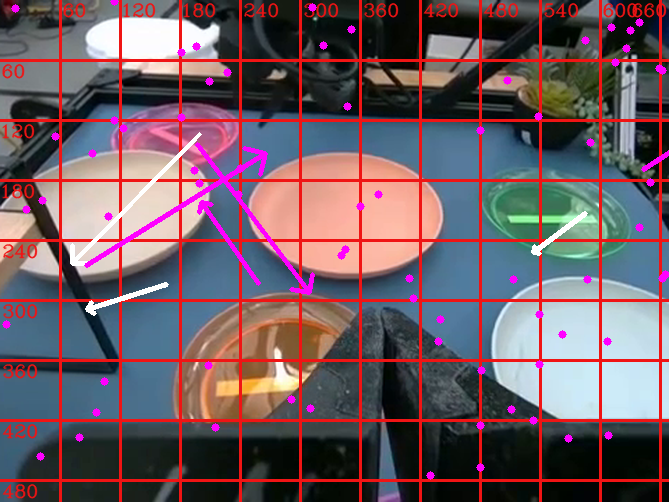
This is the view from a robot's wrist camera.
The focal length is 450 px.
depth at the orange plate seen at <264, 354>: 35.6 centimetres
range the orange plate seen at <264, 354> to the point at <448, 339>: 15.1 centimetres
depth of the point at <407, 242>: 44.6 centimetres
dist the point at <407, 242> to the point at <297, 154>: 21.2 centimetres
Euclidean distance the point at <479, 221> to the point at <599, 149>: 23.1 centimetres
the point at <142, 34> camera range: 157.5 centimetres
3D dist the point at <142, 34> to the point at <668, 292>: 171.1 centimetres
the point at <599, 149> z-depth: 57.6 centimetres
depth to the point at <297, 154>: 57.9 centimetres
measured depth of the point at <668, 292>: 41.5 centimetres
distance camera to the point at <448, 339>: 37.2 centimetres
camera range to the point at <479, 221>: 48.6 centimetres
